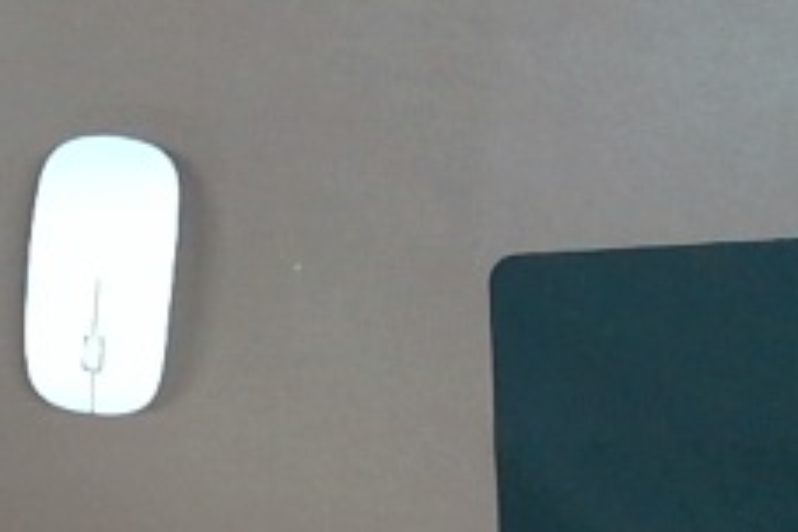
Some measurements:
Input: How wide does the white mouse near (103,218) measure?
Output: About 57 millimeters, judging by the image.
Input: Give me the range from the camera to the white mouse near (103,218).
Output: Estimated at 537 millimeters.
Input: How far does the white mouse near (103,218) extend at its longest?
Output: Best guess, 109 millimeters.
